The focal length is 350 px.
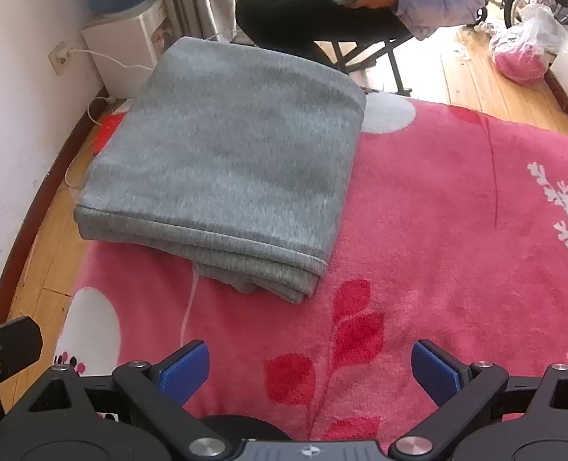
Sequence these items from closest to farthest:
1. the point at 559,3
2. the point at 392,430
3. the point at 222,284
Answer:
the point at 392,430 < the point at 222,284 < the point at 559,3

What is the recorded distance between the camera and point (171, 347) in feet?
0.899

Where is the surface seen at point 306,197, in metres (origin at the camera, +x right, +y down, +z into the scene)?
(0.019, -0.028, 0.300)

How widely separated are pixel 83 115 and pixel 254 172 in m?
1.083

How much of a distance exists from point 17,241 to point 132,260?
822 mm

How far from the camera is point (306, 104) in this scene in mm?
328

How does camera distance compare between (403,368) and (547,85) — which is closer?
(403,368)

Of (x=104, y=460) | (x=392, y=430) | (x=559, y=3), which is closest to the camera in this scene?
(x=104, y=460)

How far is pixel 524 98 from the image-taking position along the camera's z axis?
1145 mm

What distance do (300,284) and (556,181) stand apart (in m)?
0.349

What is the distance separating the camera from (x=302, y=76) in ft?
1.089

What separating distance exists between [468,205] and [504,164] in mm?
89

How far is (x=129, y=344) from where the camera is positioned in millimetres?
275

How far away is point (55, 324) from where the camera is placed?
762 millimetres

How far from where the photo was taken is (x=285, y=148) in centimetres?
30.8

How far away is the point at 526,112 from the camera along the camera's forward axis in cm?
110.0

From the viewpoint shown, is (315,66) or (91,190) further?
(315,66)

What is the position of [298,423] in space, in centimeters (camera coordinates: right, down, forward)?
(0.9, 15.3, 24.9)

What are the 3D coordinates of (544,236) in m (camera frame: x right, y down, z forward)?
(0.283, 0.001, 0.307)

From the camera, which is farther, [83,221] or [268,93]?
[268,93]

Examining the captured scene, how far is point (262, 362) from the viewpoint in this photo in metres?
0.269

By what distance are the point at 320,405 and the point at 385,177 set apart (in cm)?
22.6

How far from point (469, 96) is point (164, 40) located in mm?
1127
